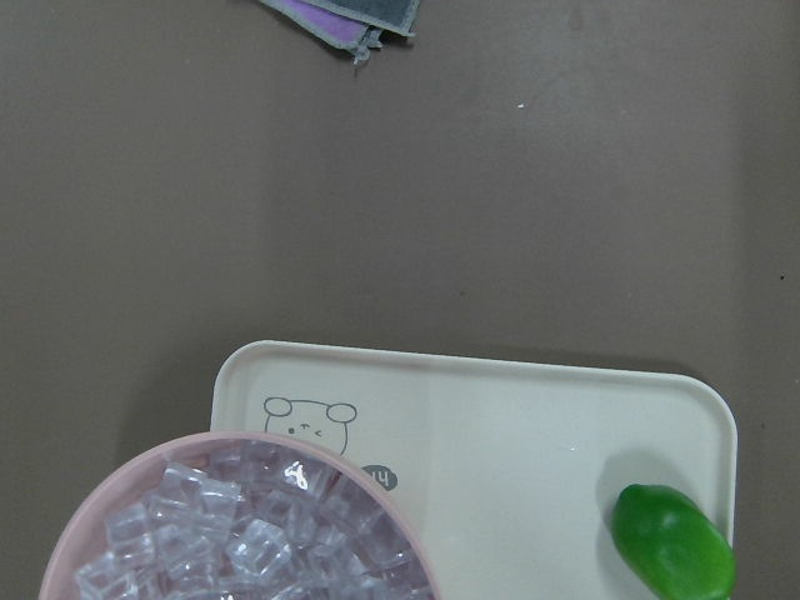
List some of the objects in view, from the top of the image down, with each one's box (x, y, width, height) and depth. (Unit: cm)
1. white tray: [211, 341, 525, 259]; 34.6 cm
2. pink bowl: [39, 431, 402, 169]; 28.5 cm
3. clear plastic cube: [240, 440, 41, 48]; 29.1 cm
4. clear plastic cube: [209, 445, 33, 37]; 29.6 cm
5. clear plastic cube: [278, 448, 61, 51]; 28.8 cm
6. clear plastic cube: [146, 462, 62, 66]; 29.7 cm
7. clear plastic cube: [320, 476, 62, 56]; 28.6 cm
8. clear plastic cube: [192, 479, 48, 66]; 29.6 cm
9. green pepper: [611, 484, 124, 116]; 29.5 cm
10. clear plastic cube: [105, 502, 50, 68]; 29.4 cm
11. clear plastic cube: [358, 512, 53, 56]; 28.3 cm
12. clear plastic cube: [225, 519, 67, 61]; 30.0 cm
13. clear plastic cube: [154, 525, 66, 59]; 29.9 cm
14. clear plastic cube: [306, 541, 60, 44]; 29.4 cm
15. clear plastic cube: [380, 554, 50, 44]; 27.6 cm

